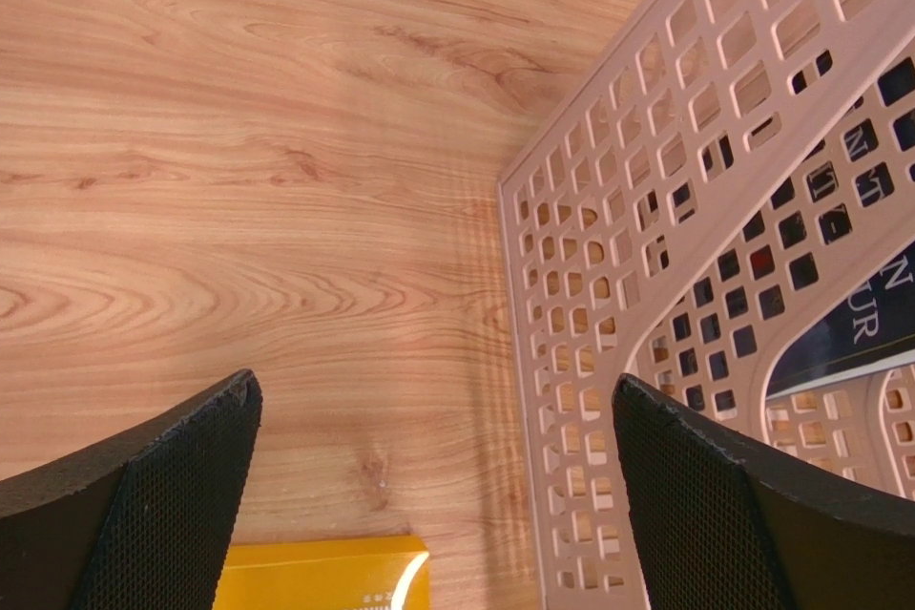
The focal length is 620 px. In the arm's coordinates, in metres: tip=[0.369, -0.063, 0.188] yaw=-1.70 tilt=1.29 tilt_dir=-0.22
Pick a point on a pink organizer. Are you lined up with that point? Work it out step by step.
Pink organizer: at (693, 148)
Going straight down, the gripper lands at: (324, 483)
Gap right in the picture ≈ 0.105 m
Gap up in the picture ≈ 0.107 m
Picture right, in the arm's axes = (cos(yaw), sin(yaw)) = (cos(-1.70), sin(-1.70)) = (-0.129, -0.992)
Picture up, in the arm's axes = (-sin(yaw), cos(yaw)) = (0.992, -0.129)
Move = gap right × picture right + gap up × picture up = 0.105 × (-0.129, -0.992) + 0.107 × (0.992, -0.129) = (0.093, -0.118) m
New position = tip + move = (0.369, -0.063) + (0.093, -0.118) = (0.462, -0.181) m
Distance to move = √(0.093² + (-0.118)²) = 0.150 m
Lined up (within 0.02 m)? 0.150 ≥ 0.02, so no
